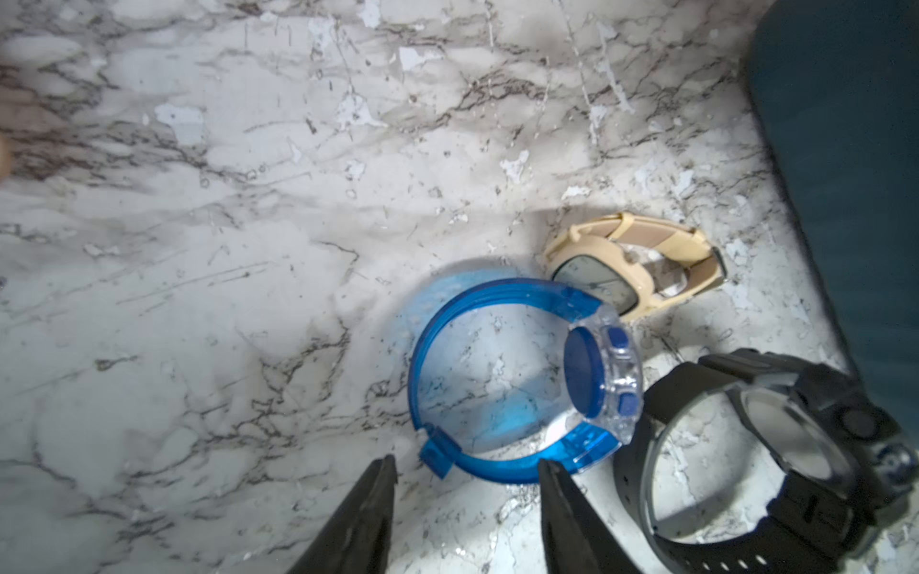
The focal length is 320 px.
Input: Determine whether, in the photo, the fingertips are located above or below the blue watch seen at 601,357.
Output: Below
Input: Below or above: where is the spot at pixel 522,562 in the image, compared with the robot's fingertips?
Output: Below
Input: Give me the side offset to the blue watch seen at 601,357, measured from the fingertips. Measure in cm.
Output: Right by 4.3 centimetres
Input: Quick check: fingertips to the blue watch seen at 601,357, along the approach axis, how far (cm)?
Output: 2.0 centimetres
